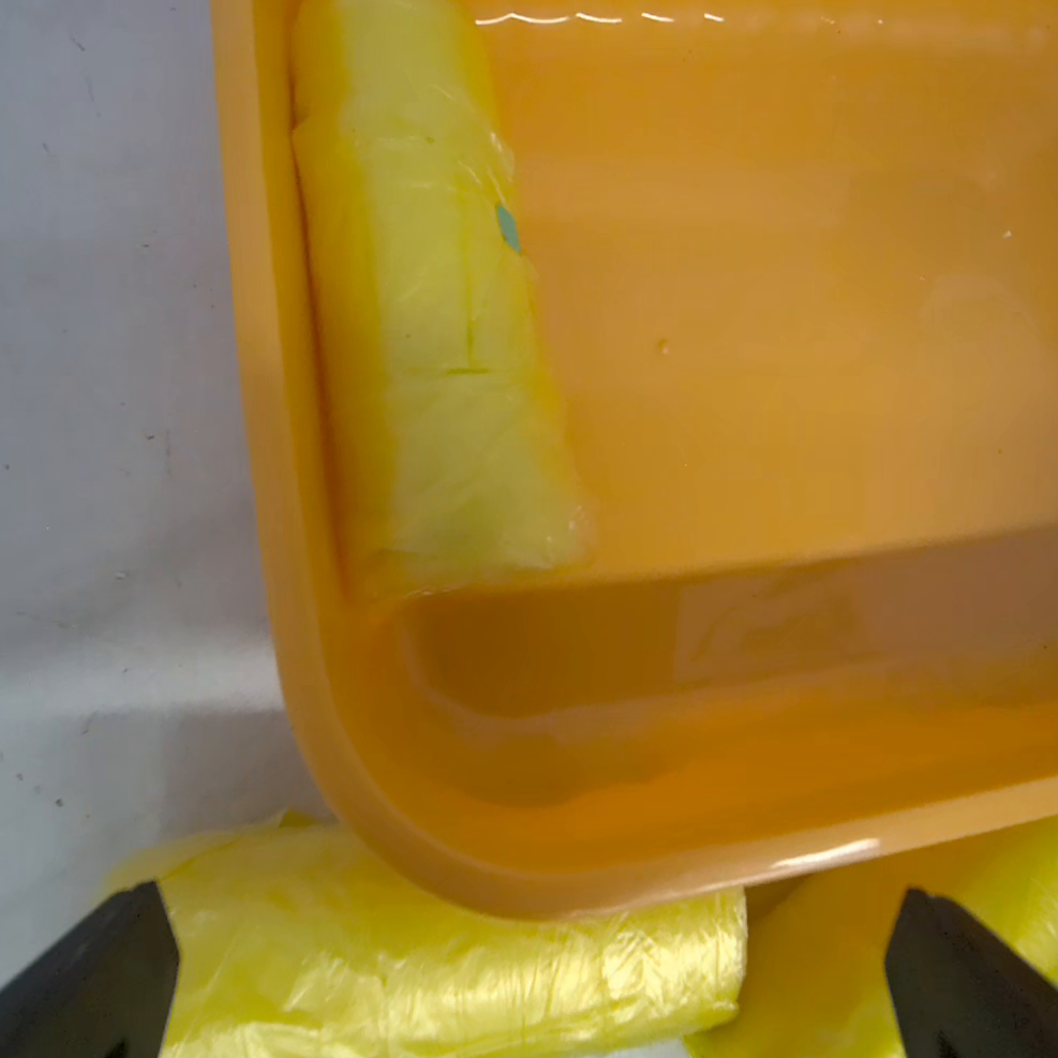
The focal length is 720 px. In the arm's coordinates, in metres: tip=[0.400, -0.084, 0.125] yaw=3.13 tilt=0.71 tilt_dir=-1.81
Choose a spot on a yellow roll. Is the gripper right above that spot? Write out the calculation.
Yellow roll: pixel (437, 965)
Spot straight below the gripper: (527, 880)
Error right in the picture: about -0.014 m
Error up in the picture: about -0.020 m
Picture right, in the arm's axes = (cos(yaw), sin(yaw)) = (cos(3.13), sin(3.13)) = (-1.000, 0.012)
Picture up, in the arm's axes = (-sin(yaw), cos(yaw)) = (-0.012, -1.000)
Move = error right * picture right + error up * picture up = -0.014 * (-1.000, 0.012) + (-0.020) * (-0.012, -1.000) = (0.014, 0.020) m
New position = tip + move = (0.400, -0.084) + (0.014, 0.020) = (0.414, -0.064) m
Length of the move = sqrt(0.014^2 + 0.020^2) = 0.024 m
Lined up (within 0.02 m)? 0.024 >= 0.02, so no
